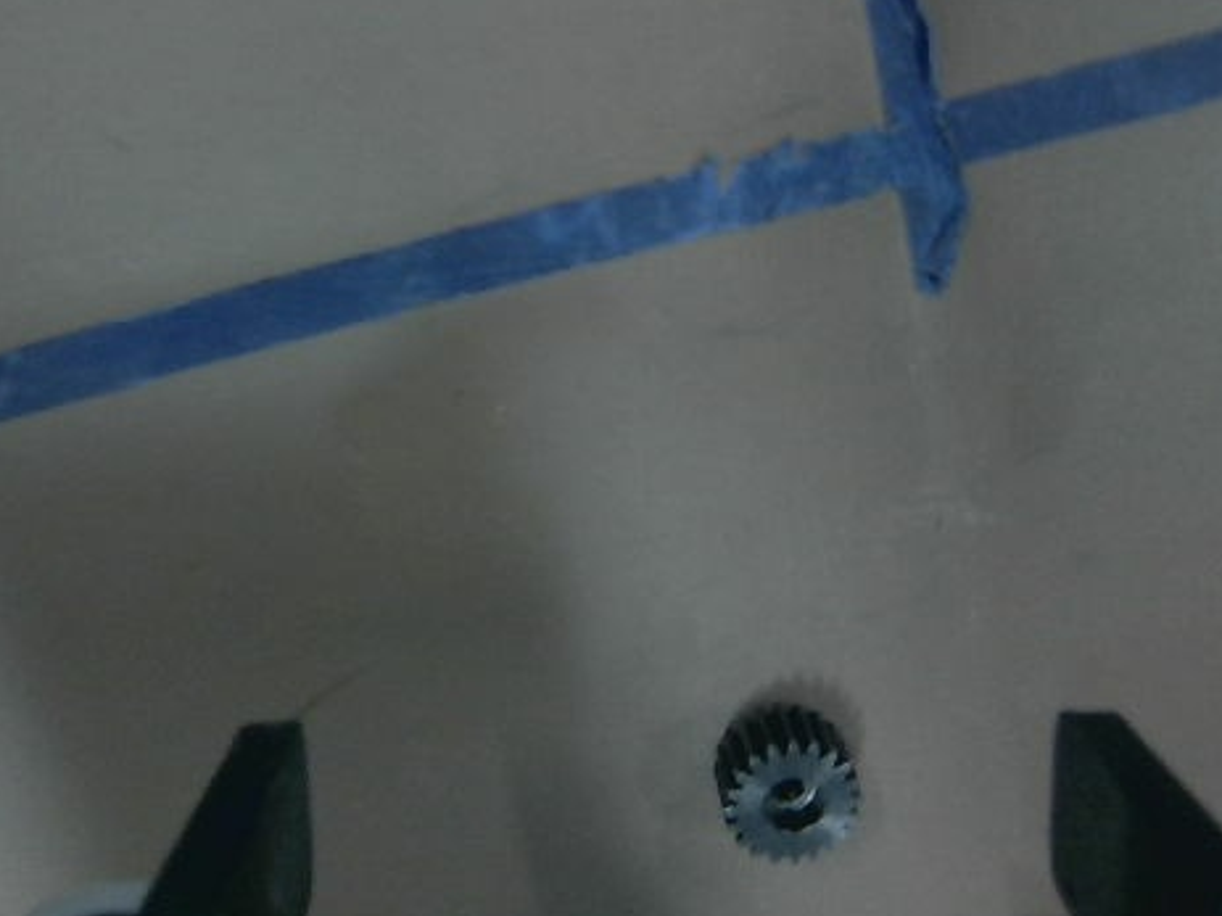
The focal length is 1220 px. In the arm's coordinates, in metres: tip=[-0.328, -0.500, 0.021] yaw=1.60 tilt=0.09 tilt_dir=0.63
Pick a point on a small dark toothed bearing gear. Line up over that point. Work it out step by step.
Small dark toothed bearing gear: at (790, 795)
Where the gripper would land: (646, 631)
Error right in the picture: about 0.022 m
Error up in the picture: about -0.028 m
Picture right, in the arm's axes = (cos(yaw), sin(yaw)) = (cos(1.60), sin(1.60)) = (-0.029, 1.000)
Picture up, in the arm's axes = (-sin(yaw), cos(yaw)) = (-1.000, -0.029)
Move = error right * picture right + error up * picture up = 0.022 * (-0.029, 1.000) + (-0.028) * (-1.000, -0.029) = (0.027, 0.023) m
New position = tip + move = (-0.328, -0.500) + (0.027, 0.023) = (-0.301, -0.477) m
Distance to move = sqrt(0.027^2 + 0.023^2) = 0.035 m
Lined up to begin with (within 0.02 m)? 0.035 >= 0.02, so no
